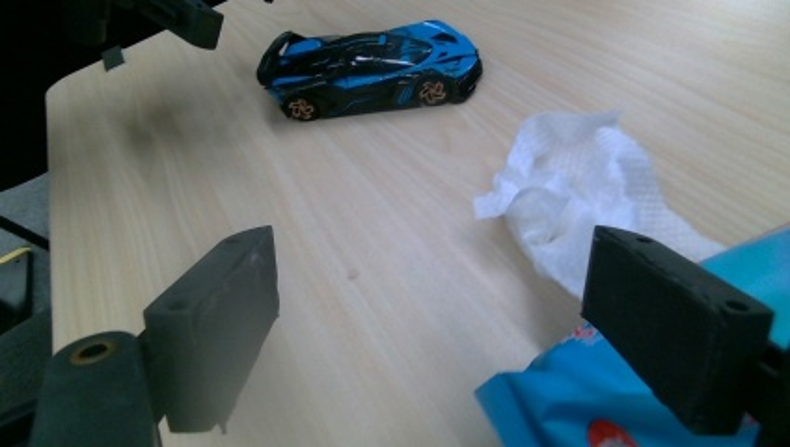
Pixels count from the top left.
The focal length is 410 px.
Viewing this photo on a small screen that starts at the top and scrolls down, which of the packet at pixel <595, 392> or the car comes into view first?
The car
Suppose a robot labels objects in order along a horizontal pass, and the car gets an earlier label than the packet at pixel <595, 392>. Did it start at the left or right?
Left
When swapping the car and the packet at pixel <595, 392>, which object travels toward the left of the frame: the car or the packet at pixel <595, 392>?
The packet
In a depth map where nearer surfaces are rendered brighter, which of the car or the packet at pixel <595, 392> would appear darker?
The car
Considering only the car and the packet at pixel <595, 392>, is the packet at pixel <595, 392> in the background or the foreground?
The foreground
